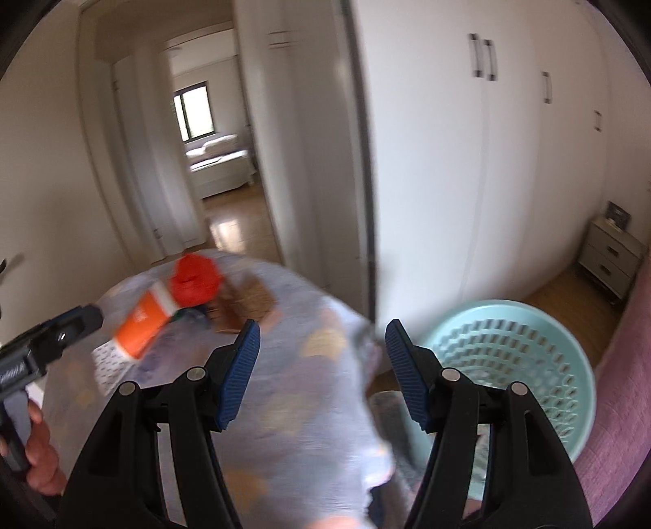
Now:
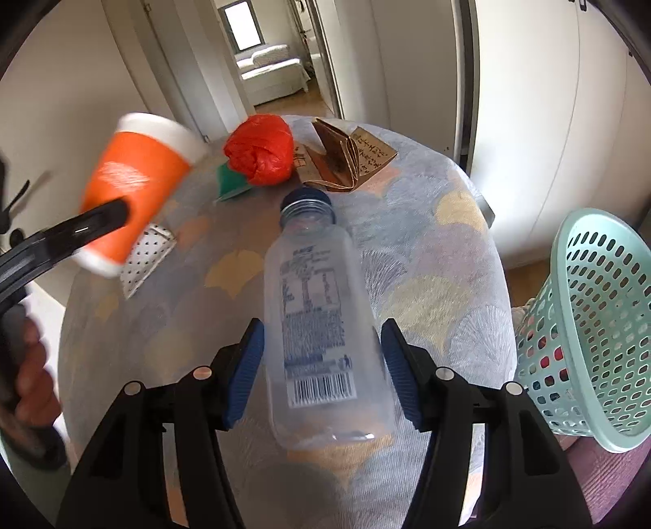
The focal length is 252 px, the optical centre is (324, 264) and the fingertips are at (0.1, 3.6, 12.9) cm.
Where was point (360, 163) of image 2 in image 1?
[254, 311]
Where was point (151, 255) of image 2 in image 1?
[118, 365]
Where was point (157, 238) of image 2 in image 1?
[121, 353]
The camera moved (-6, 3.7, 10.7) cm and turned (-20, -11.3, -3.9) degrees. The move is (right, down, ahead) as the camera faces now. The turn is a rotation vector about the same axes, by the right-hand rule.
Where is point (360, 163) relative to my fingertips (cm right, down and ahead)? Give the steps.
Match in image 1: (254, 311)
Lens distortion: too large to triangulate
Estimated depth ≈ 19.3 cm
Right of the camera ≈ 3.0 cm
Down from the camera ≈ -8.3 cm
From the fingertips = (right, down, depth) − fingertips = (3.0, -8.3, 19.3) − (0.1, 3.6, 12.9) = (2.9, -11.9, 6.4) cm
Is that point where the fingertips would close? no
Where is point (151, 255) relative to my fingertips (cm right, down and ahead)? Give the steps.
Match in image 1: (118, 365)
Lens distortion: too large to triangulate
Estimated depth ≈ 21.9 cm
Right of the camera ≈ -18.2 cm
Down from the camera ≈ -0.9 cm
From the fingertips = (right, down, depth) − fingertips = (-18.2, -0.9, 21.9) − (0.1, 3.6, 12.9) = (-18.3, -4.5, 9.0) cm
Is that point where the fingertips would close? no
